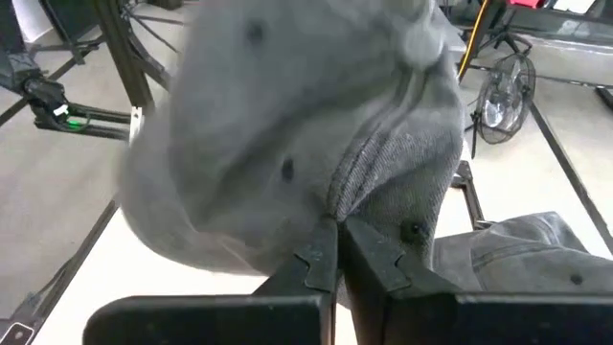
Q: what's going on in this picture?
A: a black gripper is holding up a piece of grey fabric over a white surface, with a fan and some black metal framing in the background.
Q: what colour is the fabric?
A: it's grey.
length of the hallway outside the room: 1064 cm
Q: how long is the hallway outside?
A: the hallway is 1064 cm long.
Q: From where this photo was taken, how far away is the surface at [179, 225]? I need it in mm. Tell me briefly.
A: I'd estimate 148 millimetres.
Q: Which sits closer to the camera, the surface at [74, 40] or the surface at [486, 148], in this frame? Tell me briefly.
A: The closer one is the surface at [486, 148].
Q: please estimate depth for the point at pixel [413, 230]
I need it in mm. Tell me briefly.
A: 120 millimetres.
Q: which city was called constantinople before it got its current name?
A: that was istanbul.
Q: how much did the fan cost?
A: i can't tell the price of the fan from a photo.
Q: What is the depth value of the surface at [516, 260]? I need it in mm. Tell me briefly.
A: That's 310 millimetres.
